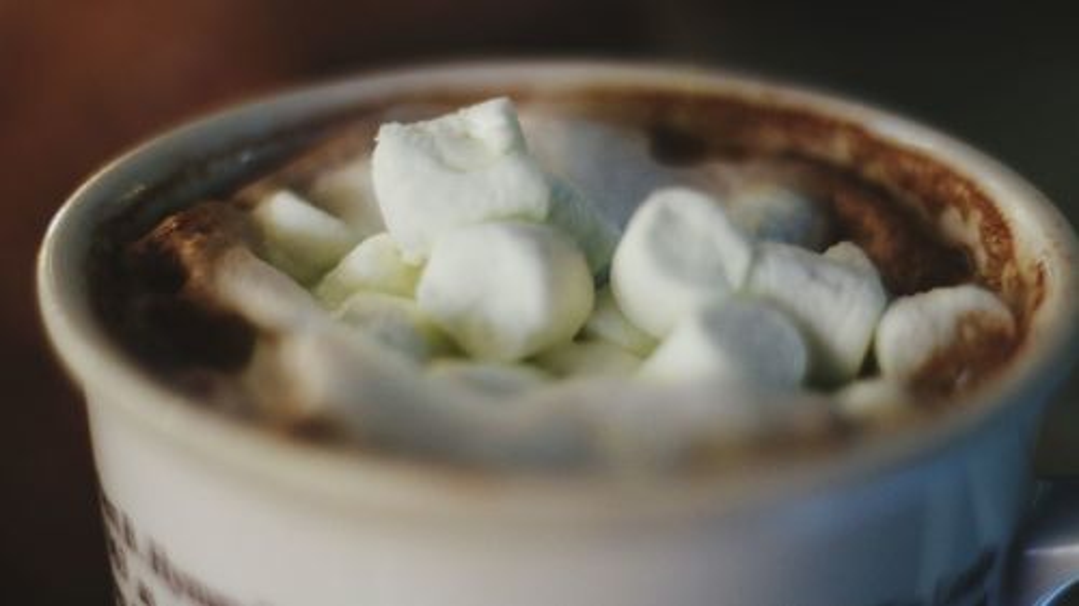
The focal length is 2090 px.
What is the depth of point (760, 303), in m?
0.161
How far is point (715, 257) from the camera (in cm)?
16.4
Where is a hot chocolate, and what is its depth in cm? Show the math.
Position in the image: (624, 320)
Endpoints: (93, 281), (1026, 274)
Apparent size = sqrt((1026 - 93)**2 + (281 - 274)**2) = 933 px
Physical size ~ 7.6 cm
Distance from the camera = focal length * physical size / apparent size = 2090 * 7.6 / 933 = 17.0 cm
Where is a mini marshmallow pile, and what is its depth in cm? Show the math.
Position in the image: (562, 300)
Endpoints: (225, 274), (1008, 333)
Apparent size = sqrt((1008 - 225)**2 + (333 - 274)**2) = 785 px
Physical size ~ 6.1 cm
Distance from the camera = focal length * physical size / apparent size = 2090 * 6.1 / 785 = 16.2 cm
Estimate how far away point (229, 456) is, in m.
0.142
